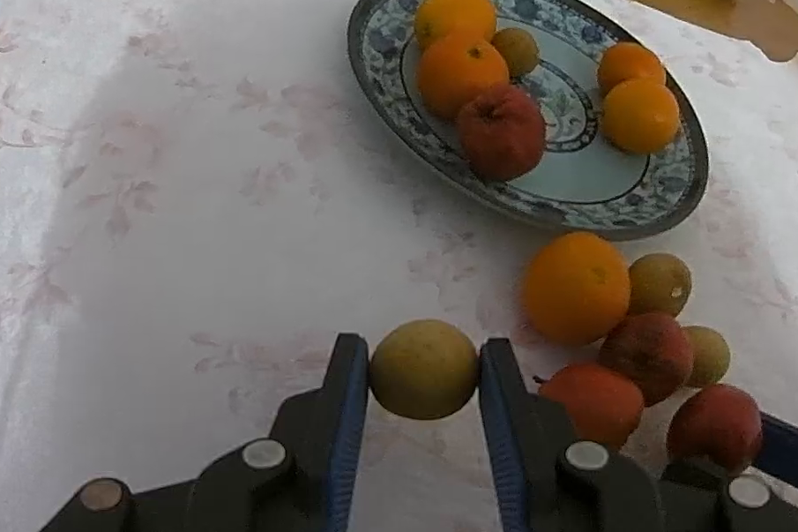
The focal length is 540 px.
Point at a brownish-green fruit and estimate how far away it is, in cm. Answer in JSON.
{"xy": [425, 370], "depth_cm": 11.2}
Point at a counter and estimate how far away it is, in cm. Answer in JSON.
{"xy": [88, 228], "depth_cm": 15.0}
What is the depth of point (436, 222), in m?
0.189
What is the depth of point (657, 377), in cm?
14.5
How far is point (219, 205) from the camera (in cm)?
16.9
